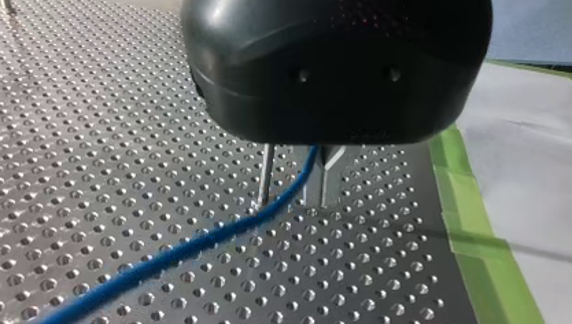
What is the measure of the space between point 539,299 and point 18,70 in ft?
1.75

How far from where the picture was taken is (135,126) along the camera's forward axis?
0.40 metres

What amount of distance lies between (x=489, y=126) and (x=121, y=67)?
44.2 centimetres

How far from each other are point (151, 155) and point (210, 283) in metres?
0.15

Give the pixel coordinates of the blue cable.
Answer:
[200, 240]

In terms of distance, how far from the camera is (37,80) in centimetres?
44.1

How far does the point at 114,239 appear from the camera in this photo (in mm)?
290

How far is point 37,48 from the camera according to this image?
1.629 ft

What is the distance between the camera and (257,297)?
0.27 meters

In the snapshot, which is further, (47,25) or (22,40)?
(47,25)

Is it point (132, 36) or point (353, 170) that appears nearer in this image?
point (353, 170)

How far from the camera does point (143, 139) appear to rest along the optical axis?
38.6cm

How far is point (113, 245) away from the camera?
0.934 ft

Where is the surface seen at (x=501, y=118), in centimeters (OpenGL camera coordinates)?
(27.5, 5.5, -53.4)

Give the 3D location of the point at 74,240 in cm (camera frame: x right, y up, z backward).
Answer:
(-14.5, -5.4, -28.8)

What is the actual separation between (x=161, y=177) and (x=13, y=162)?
0.12 metres

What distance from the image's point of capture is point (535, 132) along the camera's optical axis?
52.3 centimetres

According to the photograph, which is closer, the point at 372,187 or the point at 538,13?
the point at 372,187
